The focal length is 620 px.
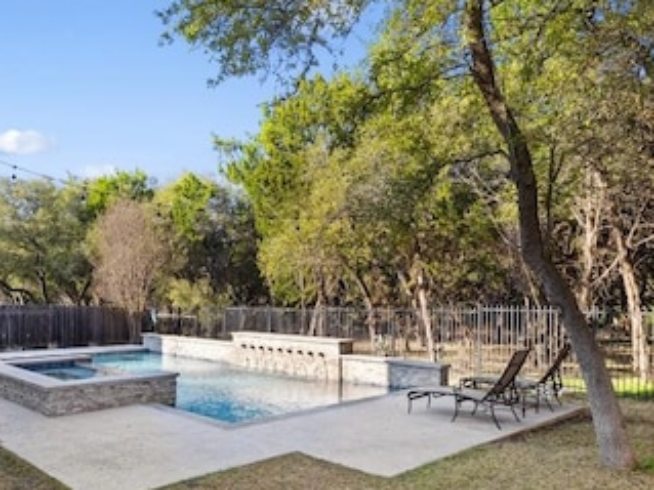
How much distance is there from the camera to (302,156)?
2151 centimetres

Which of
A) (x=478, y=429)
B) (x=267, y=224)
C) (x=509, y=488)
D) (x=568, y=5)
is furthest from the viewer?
(x=267, y=224)

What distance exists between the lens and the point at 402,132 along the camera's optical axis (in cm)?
818

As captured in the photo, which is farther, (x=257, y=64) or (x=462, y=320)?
(x=462, y=320)

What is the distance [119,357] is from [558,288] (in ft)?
50.2

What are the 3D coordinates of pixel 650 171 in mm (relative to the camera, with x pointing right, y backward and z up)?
(4177, -8700, 907)

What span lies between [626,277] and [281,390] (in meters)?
8.42

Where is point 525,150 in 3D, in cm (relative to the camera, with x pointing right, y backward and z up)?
(200, -673, 93)

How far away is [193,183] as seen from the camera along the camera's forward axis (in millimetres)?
27644

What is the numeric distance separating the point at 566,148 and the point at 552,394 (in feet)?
15.0

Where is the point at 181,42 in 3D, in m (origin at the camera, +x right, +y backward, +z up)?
(-1.64, -6.97, 2.21)

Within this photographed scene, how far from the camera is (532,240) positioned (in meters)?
6.67

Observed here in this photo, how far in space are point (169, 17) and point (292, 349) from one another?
11.9 metres

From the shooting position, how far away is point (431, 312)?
17.0 meters

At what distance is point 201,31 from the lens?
22.2ft

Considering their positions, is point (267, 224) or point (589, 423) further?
point (267, 224)

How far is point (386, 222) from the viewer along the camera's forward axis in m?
16.5

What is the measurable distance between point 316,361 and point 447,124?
8.34 m

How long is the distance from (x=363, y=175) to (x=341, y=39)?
9.00m

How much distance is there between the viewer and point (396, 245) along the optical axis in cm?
1880

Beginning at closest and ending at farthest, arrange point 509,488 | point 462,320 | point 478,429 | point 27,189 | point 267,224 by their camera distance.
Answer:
point 509,488, point 478,429, point 462,320, point 267,224, point 27,189

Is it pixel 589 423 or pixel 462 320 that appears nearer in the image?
pixel 589 423

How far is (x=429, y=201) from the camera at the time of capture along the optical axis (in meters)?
16.5
